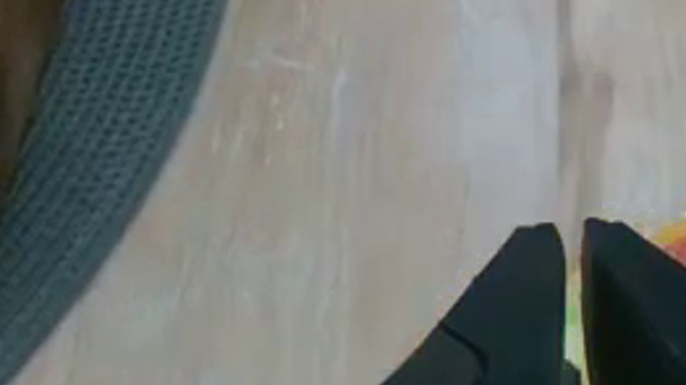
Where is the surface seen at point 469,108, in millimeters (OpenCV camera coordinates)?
(32, -21, 212)

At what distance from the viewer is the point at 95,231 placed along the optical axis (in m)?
0.232

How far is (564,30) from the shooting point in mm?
213

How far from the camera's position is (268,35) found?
244 millimetres

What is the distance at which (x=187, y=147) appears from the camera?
0.774 ft

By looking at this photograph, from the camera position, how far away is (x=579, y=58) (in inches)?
8.17

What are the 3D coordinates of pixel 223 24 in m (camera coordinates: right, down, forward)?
(-0.034, -0.049, 0.252)

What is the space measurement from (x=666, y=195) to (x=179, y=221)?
0.397 feet

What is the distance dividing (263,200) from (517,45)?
0.076 m

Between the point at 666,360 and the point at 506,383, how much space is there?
15mm

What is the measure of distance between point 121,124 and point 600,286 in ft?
0.595

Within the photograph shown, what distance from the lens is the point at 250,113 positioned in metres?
0.234

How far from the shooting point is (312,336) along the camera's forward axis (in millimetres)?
201

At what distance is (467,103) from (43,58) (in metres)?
0.128

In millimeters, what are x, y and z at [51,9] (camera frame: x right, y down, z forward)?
(-85, -55, 264)

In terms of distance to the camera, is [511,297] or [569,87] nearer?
[511,297]

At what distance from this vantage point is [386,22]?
233 mm

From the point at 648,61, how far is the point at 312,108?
8.8cm

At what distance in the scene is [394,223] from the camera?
206 mm
